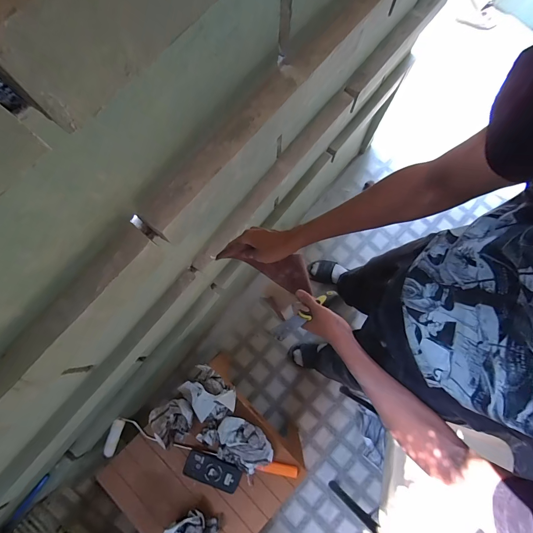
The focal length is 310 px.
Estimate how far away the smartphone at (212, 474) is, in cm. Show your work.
Opposite edges: (186, 460), (240, 481)
True size across the view ~ 17.7 cm
Size in the image = sqrt((240 - 186)**2 + (481 - 460)**2) = 58 px
Distance = focal length * true size / size in the image = 310 * 17.7 / 58 = 94.6 cm
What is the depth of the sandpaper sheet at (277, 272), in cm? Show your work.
Opposite edges: (219, 252), (311, 294)
True size across the view ~ 21.2 cm
Size in the image = sqrt((311 - 219)**2 + (294 - 252)**2) = 101 px
Distance = focal length * true size / size in the image = 310 * 21.2 / 101 = 65.1 cm
